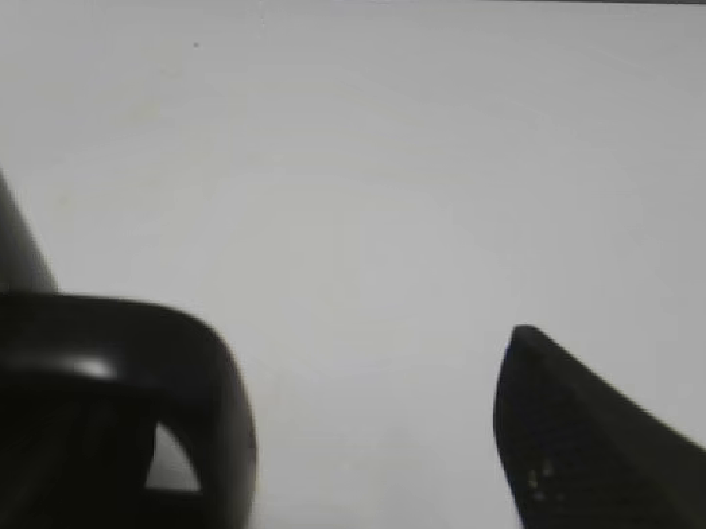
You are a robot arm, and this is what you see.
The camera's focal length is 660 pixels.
What's the z-distance of the spot at (318, 436) from the camera? Report lengths in centimeters. Roughly is fine. Write numbers in words.
fifteen centimetres
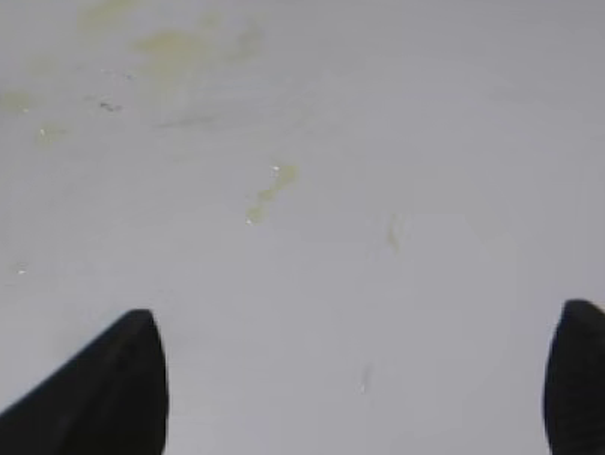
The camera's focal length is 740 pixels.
What's the z-distance of the spot at (504, 219) from the camera? Report lengths in centimeters. Roughly is fine. Write numbers in words.
thirty-nine centimetres
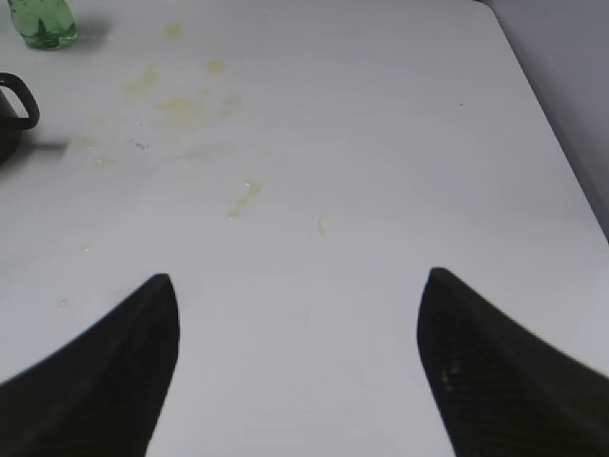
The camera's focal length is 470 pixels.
What's the z-distance of the spot at (347, 422) from the camera? Report lengths in centimeters. Roughly is fine. Write numbers in words.
twenty-nine centimetres
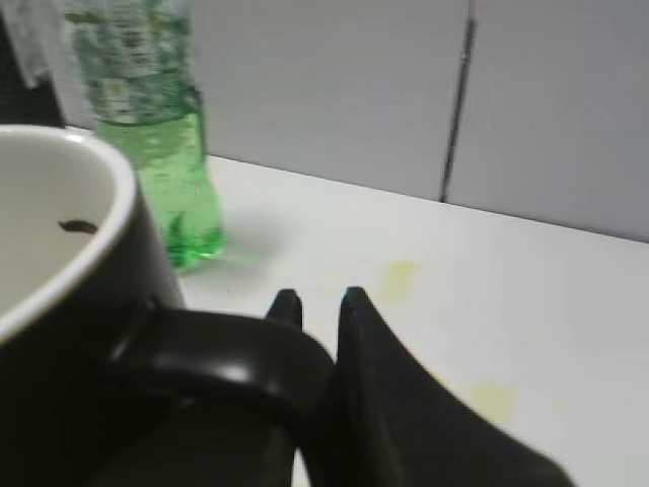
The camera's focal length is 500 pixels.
What's the z-distance of the spot at (189, 469) from the camera? Report lengths in centimeters. Roughly is fine. Write numbers in words.
six centimetres
